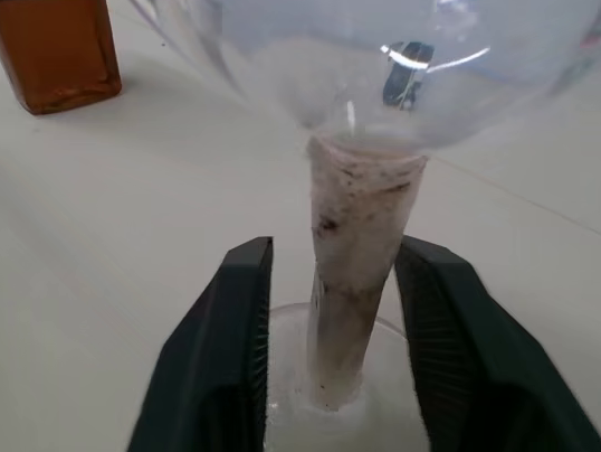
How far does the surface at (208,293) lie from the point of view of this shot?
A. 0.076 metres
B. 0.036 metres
A
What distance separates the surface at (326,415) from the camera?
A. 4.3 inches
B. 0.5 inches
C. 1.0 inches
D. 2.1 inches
A
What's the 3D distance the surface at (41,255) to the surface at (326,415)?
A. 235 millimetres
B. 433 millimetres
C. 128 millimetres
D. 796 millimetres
C
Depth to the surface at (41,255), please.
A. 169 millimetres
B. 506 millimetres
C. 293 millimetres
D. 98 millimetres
A
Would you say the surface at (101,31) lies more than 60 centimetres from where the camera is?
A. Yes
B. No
B
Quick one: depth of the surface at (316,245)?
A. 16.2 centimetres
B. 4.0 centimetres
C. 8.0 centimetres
C
